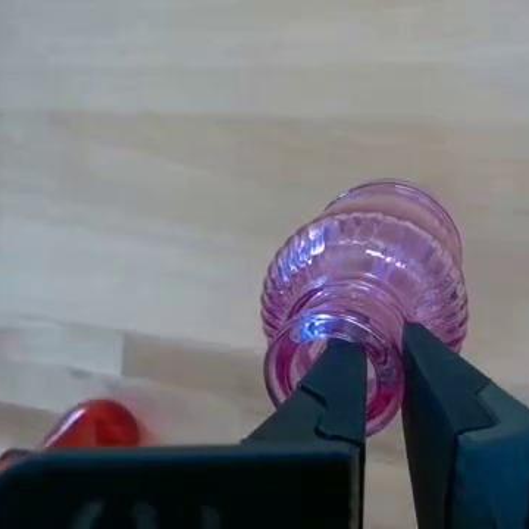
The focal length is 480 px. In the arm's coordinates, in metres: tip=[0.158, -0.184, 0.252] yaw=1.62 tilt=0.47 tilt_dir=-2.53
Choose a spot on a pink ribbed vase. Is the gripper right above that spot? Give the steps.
Pink ribbed vase: pixel (362, 287)
Going straight down, the gripper lands at: (382, 347)
Error right in the image ~ -0.005 m
Error up in the image ~ 0.013 m
Image right, in the arm's axes = (cos(yaw), sin(yaw)) = (cos(1.62), sin(1.62)) = (-0.049, 0.999)
Image up, in the arm's axes = (-sin(yaw), cos(yaw)) = (-0.999, -0.049)
Move = error right * image right + error up * image up = -0.005 * (-0.049, 0.999) + 0.013 * (-0.999, -0.049) = (-0.013, -0.006) m
Target = tip + move = (0.158, -0.184) + (-0.013, -0.006) = (0.145, -0.190) m
Distance to move = sqrt((-0.013)**2 + (-0.006)**2) = 0.014 m
Lined up (within 0.02 m)? 0.014 < 0.02, so yes
